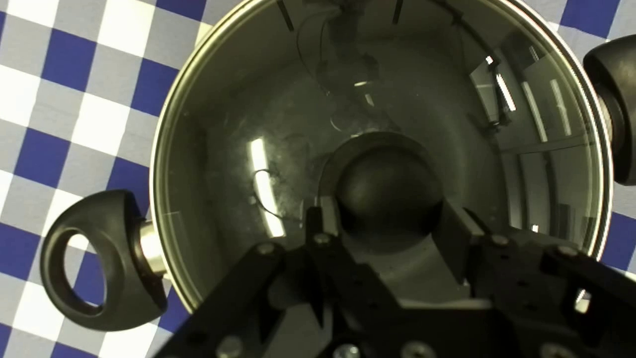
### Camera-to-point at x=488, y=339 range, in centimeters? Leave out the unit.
8.6

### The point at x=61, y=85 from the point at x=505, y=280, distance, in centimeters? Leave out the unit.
36.8

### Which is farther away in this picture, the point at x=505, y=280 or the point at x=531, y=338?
point at x=505, y=280

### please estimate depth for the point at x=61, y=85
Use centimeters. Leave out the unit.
31.9

